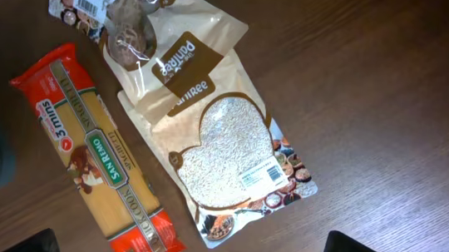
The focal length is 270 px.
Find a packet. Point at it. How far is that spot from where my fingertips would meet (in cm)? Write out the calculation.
Where the fingertips would meet: at (191, 244), depth: about 9.5 cm
Packet: at (55, 83), depth: about 34.2 cm
Ahead = object depth - fingertip depth = 34.2 - 9.5 = 24.7 cm
Right of the fingertips: about -17.4 cm
Down from the fingertips: about -11.3 cm
Straight-line distance = sqrt(ahead^2 + right^2 + down^2) = sqrt(24.7^2 + (-17.4)^2 + (-11.3)^2) = 32.3 cm
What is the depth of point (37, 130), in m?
0.383
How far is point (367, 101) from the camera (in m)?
0.328
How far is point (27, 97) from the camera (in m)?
0.355
